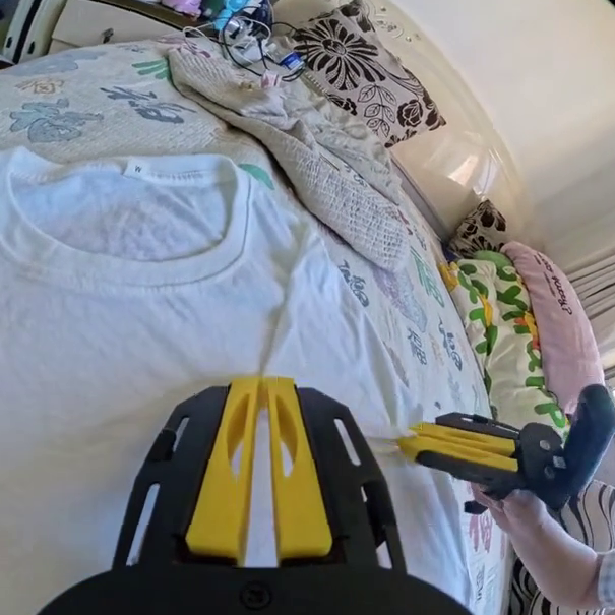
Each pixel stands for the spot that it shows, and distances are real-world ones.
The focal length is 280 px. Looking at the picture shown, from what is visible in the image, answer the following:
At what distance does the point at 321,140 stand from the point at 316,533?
842 millimetres

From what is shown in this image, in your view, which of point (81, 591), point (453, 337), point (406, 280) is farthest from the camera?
point (453, 337)

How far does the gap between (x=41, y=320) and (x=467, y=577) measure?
607mm

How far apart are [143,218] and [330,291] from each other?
8.47 inches

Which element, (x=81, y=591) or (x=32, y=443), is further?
(x=32, y=443)

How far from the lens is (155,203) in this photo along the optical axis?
7.69 inches

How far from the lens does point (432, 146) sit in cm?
133.7

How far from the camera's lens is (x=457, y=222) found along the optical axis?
5.282ft

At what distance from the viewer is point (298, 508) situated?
60 millimetres

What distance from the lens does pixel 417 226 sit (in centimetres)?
103.7

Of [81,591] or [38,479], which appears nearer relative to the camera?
[81,591]

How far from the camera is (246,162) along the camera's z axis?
0.326m

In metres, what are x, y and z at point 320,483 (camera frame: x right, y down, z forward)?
(0.005, 0.047, 0.068)

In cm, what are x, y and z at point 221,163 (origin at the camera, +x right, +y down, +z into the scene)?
(-7.8, -14.4, 25.6)

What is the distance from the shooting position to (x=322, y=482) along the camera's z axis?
0.224 feet

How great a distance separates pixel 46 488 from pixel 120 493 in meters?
0.037

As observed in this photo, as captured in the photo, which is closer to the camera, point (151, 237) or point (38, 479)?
point (38, 479)

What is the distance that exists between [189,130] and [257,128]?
104mm

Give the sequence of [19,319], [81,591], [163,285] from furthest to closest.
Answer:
[163,285], [19,319], [81,591]

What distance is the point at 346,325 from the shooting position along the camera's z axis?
32.1 cm

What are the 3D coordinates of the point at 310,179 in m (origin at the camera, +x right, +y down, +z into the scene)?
(0.008, -0.180, 0.387)

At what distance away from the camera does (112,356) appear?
0.126 metres

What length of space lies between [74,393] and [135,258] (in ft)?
0.311
